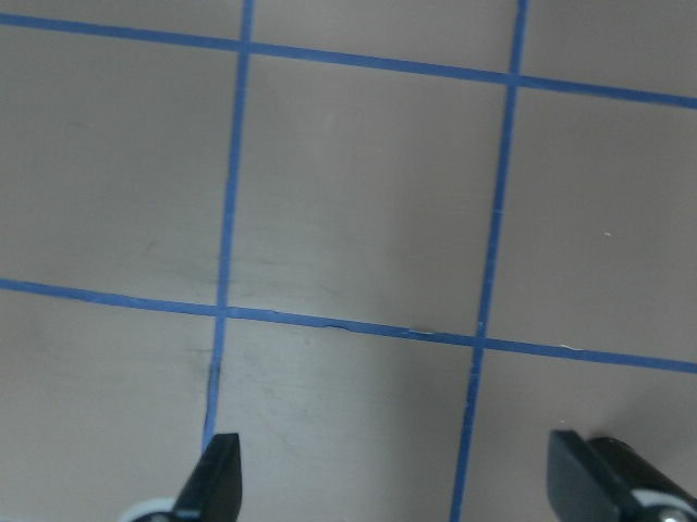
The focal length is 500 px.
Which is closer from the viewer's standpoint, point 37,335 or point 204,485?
point 204,485

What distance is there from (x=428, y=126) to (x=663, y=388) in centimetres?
32.9

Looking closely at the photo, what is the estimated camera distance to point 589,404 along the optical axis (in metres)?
0.472

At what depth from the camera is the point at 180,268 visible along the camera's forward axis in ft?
1.522

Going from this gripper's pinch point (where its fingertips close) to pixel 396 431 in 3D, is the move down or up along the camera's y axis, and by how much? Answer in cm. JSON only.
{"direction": "down", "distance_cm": 10.3}

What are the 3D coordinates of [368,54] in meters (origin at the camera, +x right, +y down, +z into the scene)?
(0.014, -0.183, 0.448)

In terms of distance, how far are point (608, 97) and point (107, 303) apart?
49.3 cm

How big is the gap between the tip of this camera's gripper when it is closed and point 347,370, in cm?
31.4

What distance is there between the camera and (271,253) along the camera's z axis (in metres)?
0.463

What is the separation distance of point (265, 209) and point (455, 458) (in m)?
0.294

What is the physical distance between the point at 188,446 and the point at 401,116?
36.6 centimetres

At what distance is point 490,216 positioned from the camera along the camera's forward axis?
45.9cm

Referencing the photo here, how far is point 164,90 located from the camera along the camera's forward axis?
452 millimetres

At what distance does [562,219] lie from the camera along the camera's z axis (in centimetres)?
45.9

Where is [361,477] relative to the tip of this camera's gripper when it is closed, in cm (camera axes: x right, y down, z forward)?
(-0.5, 14.9, 31.8)

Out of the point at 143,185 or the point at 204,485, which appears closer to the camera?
the point at 204,485

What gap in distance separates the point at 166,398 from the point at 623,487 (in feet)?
1.440

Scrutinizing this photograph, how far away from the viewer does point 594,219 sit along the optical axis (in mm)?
459

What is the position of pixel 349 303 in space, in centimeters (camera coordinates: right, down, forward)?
(-0.4, 4.1, 46.6)

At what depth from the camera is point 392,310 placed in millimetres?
466

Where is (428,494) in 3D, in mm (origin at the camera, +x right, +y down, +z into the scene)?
(72, 223, 479)

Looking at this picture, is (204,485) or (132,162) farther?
(132,162)

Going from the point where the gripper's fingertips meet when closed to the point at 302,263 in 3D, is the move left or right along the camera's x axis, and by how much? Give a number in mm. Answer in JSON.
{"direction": "left", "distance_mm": 59}

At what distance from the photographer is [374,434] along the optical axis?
475 mm
